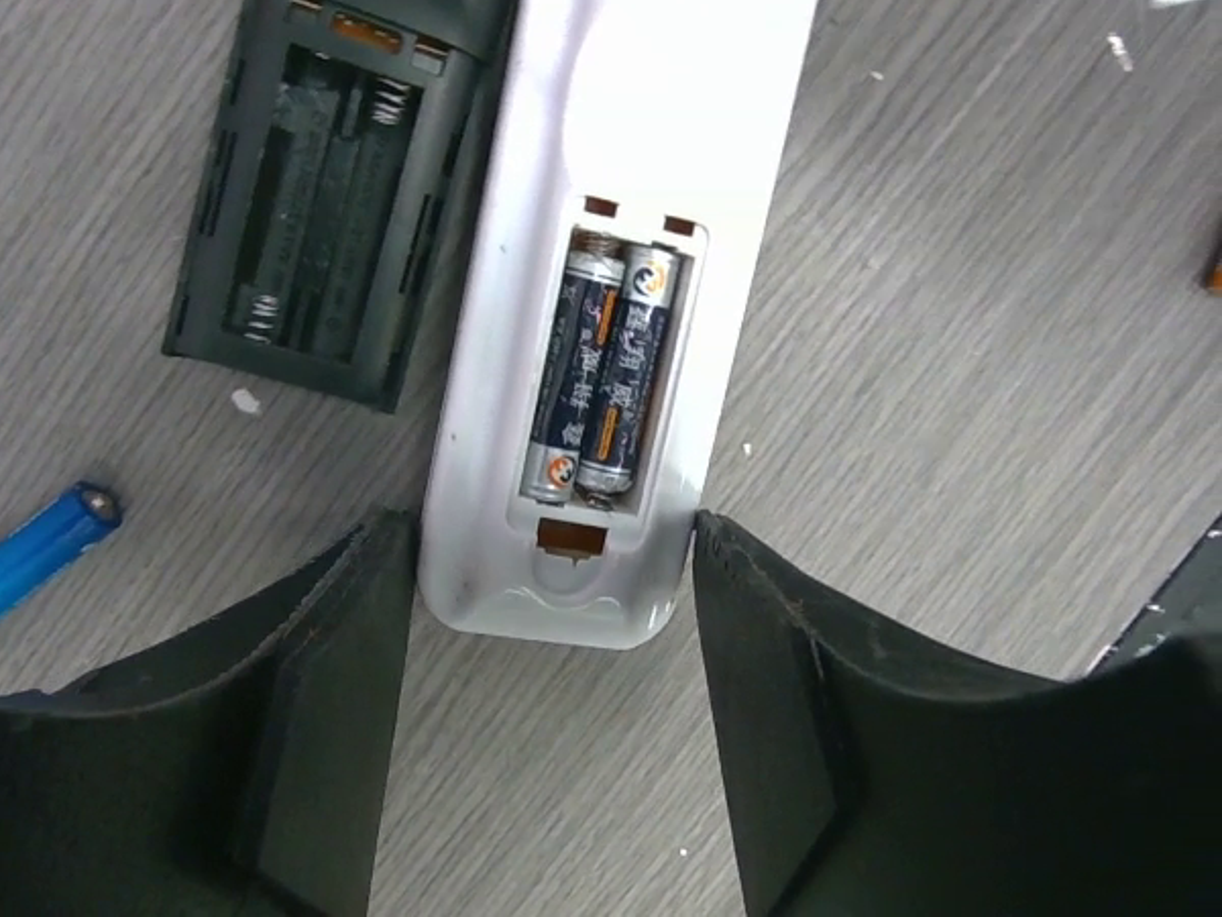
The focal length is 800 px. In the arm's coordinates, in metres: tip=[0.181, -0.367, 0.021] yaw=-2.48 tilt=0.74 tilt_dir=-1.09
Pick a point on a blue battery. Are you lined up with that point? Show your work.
Blue battery: pixel (84, 514)
Where the gripper would land if lowered straight down: (554, 530)
Error right in the image ~ -0.081 m
Error up in the image ~ 0.006 m
Image right, in the arm's axes = (cos(yaw), sin(yaw)) = (cos(-2.48), sin(-2.48)) = (-0.789, -0.614)
Image up, in the arm's axes = (-sin(yaw), cos(yaw)) = (0.614, -0.789)
Move = error right * image right + error up * image up = -0.081 * (-0.789, -0.614) + 0.006 * (0.614, -0.789) = (0.068, 0.045) m
Goal = tip + move = (0.181, -0.367) + (0.068, 0.045) = (0.249, -0.322) m
Distance to move = sqrt(0.068**2 + 0.045**2) = 0.082 m
Lined up (within 0.02 m)? 0.082 >= 0.02, so no
